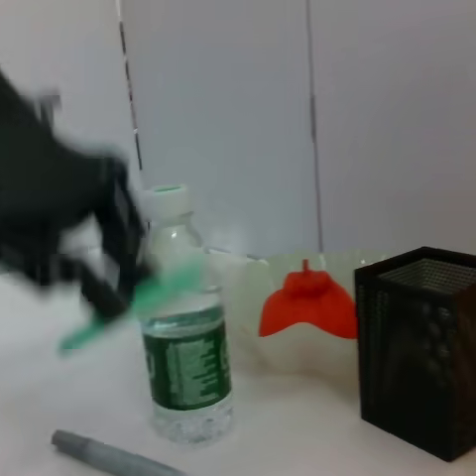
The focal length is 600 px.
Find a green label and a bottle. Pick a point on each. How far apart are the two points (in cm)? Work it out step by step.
Green label: at (188, 367), depth ≈ 41.2 cm
Bottle: at (183, 332), depth ≈ 40.7 cm
Offset across the image ≈ 2.5 cm
Depth offset = 41.2 - 40.7 = 0.5 cm
Distance = √(offset across the image² + depth offset²) = √(2.5² + 0.5²) = 2.5 cm
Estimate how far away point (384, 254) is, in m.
0.610
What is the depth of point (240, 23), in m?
0.750
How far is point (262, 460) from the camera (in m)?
0.401
